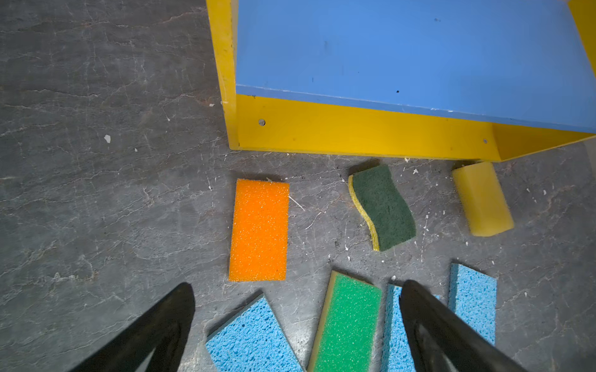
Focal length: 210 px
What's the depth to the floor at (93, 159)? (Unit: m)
~0.256 m
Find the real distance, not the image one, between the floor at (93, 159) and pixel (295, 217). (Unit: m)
~0.258 m
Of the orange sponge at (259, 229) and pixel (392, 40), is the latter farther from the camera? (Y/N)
N
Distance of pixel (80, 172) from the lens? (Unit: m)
~0.250 m
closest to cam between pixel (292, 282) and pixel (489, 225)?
Pixel (292, 282)
